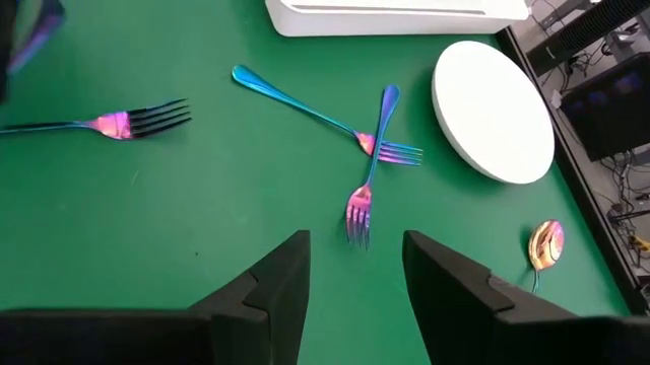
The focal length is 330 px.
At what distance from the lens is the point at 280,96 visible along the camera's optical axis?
312 mm

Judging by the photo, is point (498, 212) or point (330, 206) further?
point (498, 212)

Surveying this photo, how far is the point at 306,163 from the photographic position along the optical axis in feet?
0.994

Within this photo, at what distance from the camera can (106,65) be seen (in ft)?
0.844

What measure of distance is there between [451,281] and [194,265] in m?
0.211

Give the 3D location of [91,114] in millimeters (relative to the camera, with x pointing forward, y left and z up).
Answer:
(242, 174, 52)

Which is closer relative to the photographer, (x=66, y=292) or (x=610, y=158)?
(x=66, y=292)

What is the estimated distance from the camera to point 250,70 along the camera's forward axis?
30.8 centimetres

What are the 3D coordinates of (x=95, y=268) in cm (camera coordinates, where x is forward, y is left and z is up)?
(21.5, 15.2, -5.6)

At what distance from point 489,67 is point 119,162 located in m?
0.442

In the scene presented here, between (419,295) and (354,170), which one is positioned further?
(354,170)

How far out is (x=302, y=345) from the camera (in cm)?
25.2

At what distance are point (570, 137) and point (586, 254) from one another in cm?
206.5

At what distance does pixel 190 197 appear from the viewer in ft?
0.830

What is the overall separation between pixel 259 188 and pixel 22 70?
0.613ft

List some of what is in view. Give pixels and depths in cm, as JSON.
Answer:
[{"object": "round white plate", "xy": [494, 112], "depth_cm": 43.1}]

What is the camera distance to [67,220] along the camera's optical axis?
21.7 centimetres

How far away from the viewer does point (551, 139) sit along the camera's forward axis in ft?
1.393
